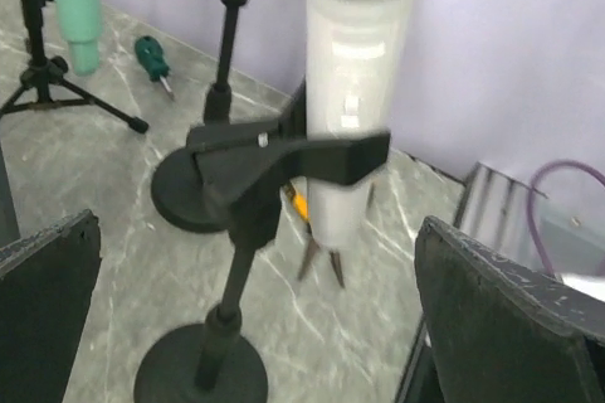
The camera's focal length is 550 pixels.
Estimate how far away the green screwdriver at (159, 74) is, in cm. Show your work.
Real size ≈ 8.8 cm
Edges: (141, 37), (172, 99)
Apparent size = √((172 − 141)² + (99 − 37)²) = 69 px
Distance = focal length × real size ÷ apparent size = 550 × 8.8 ÷ 69 = 70.1 cm
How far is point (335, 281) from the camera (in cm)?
54.7
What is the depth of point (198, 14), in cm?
74.3
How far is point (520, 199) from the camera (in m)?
0.68
